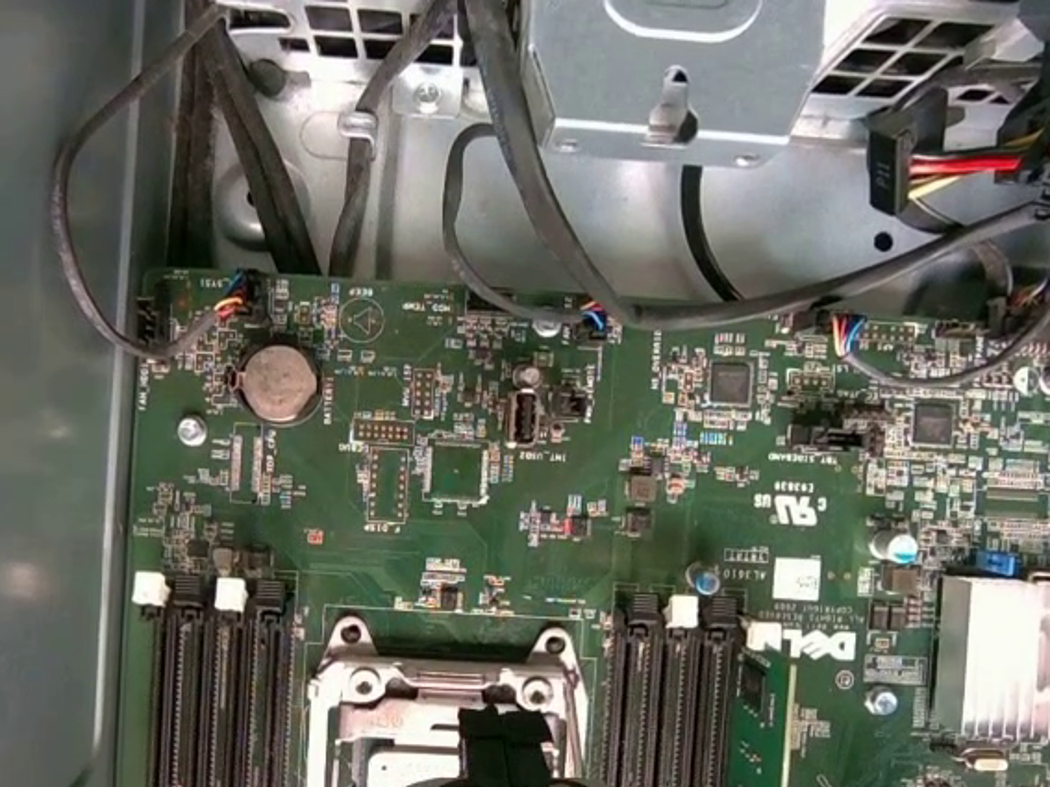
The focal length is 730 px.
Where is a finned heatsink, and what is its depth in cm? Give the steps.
Pixel: (995, 650)
Opposite edges: (990, 578), (990, 739)
Size in the image = 739 − 578 = 161 px
Physical size ≈ 4.3 cm
Depth = focal length × physical size / size in the image = 730 × 4.3 / 161 = 19.5 cm
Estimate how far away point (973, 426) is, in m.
0.203
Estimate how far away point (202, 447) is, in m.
0.199
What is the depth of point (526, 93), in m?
0.126
